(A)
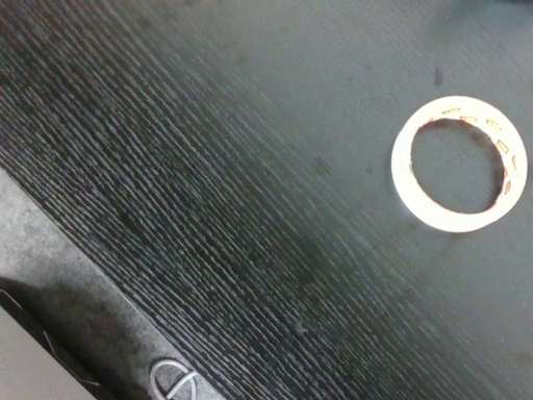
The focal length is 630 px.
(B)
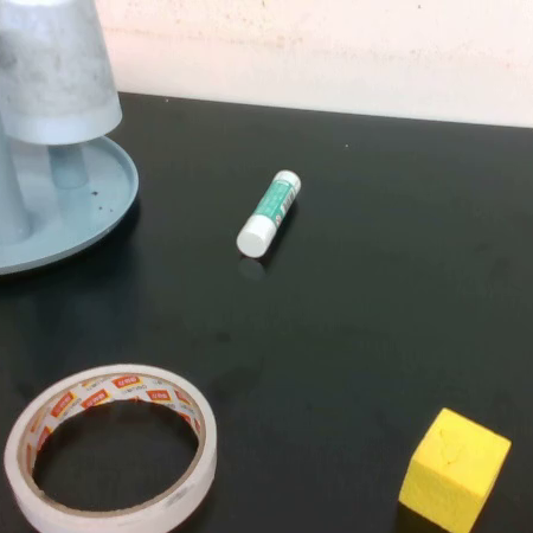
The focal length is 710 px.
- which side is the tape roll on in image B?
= left
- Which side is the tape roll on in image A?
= right
